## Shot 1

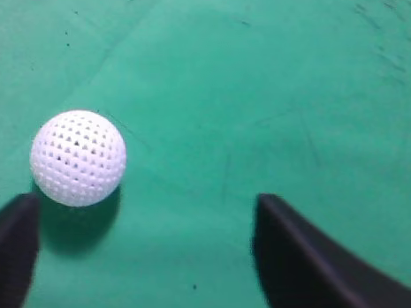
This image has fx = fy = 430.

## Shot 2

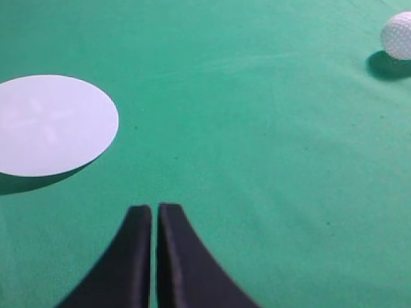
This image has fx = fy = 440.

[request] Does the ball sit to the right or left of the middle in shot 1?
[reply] Left.
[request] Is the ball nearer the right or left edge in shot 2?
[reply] Right.
